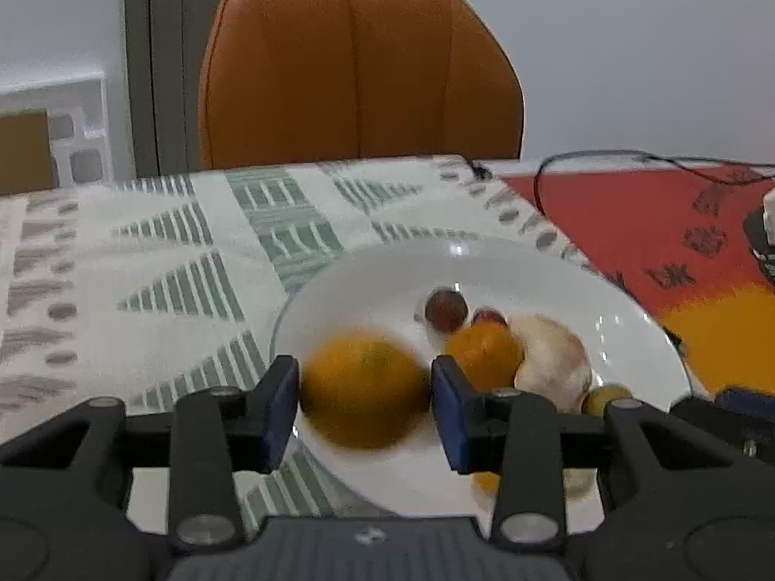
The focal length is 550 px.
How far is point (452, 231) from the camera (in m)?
0.401
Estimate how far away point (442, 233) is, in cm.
40.0
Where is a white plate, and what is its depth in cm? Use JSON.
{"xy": [380, 285], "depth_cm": 30.2}
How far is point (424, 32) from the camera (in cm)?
73.8
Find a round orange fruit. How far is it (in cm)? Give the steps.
Position in the image: (363, 389)
Opposite edges: (316, 350), (409, 430)
Span in pixels = √((409 − 316)² + (430 − 350)²) = 123 px
Real span ≈ 3.1 cm
Depth = focal length × real span / span in pixels = 550 × 3.1 / 123 = 13.9 cm
